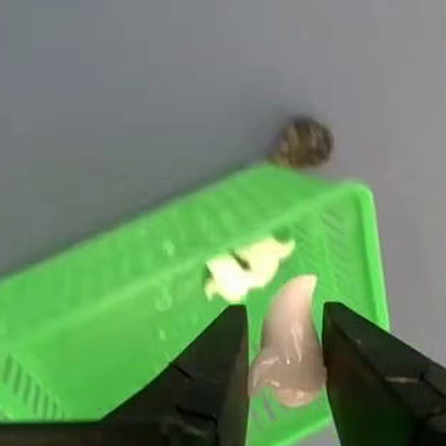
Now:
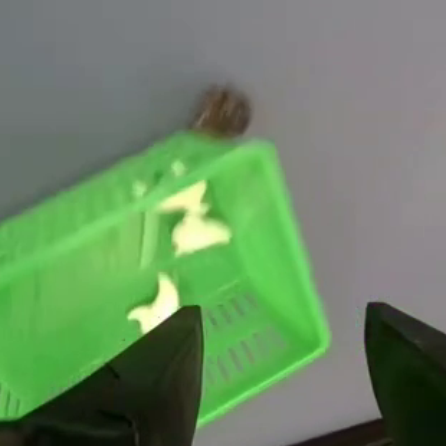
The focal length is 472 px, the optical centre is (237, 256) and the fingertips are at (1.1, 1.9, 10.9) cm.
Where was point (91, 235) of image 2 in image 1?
[182, 267]
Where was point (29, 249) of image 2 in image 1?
[116, 281]
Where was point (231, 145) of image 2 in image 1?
[323, 181]
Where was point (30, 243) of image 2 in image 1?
[116, 275]
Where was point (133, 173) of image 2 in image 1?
[221, 204]
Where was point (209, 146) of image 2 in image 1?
[297, 179]
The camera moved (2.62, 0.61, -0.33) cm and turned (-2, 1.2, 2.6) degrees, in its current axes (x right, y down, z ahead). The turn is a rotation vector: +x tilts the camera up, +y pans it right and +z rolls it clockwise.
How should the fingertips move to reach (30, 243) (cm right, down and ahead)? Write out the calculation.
In image 1: (116, 275)
Lens distortion: small
Without the rotation = (116, 275) rotated by (2, -1.2, -2.6) degrees = (106, 264)
Shift in x = 106 - 30 = 76 px
Pixels from centre = 106 - 237 = -131 px
Depth = (focal length × move right - pixels from centre × move ahead) / shift = (472 × 2.62 - (-131) × (-0.33)) / 76 = (1236.64 - 43.23) / 76 = 1193.41 / 76 = 15.7 cm
Right of the camera = (x - centre x) × depth / focal length = (30 - 237) × 15.7 / 472 = -6.9 cm
Down from the camera = (y - centre y) × depth / focal length = (243 - 256) × 15.7 / 472 = -0.4 cm
Offset = (right, down, depth) - fingertips = (-6.9, -0.4, 15.7) - (1.1, 1.9, 10.9) = (-8.0, -2.3, 4.8) cm
Would the fingertips close on that exact spot? no
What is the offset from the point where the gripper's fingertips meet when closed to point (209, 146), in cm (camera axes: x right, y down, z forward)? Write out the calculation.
In image 1: (297, 179)
Lens distortion: small
Without the rotation = (297, 179) rotated by (2, -1.2, -2.6) degrees = (283, 160)
Shift in x = 283 - 209 = 74 px
Pixels from centre = 283 - 237 = 46 px
Depth = (focal length × move right - pixels from centre × move ahead) / shift = (472 × 2.62 - 46 × (-0.33)) / 74 = (1236.64 - (-15.18)) / 74 = 1251.82 / 74 = 16.9 cm
Right of the camera = (x - centre x) × depth / focal length = (209 - 237) × 16.9 / 472 = -1.0 cm
Down from the camera = (y - centre y) × depth / focal length = (146 - 256) × 16.9 / 472 = -3.9 cm
Offset = (right, down, depth) - fingertips = (-1.0, -3.9, 16.9) - (1.1, 1.9, 10.9) = (-2.1, -5.8, 6.0) cm
Would the fingertips close on that exact spot? no
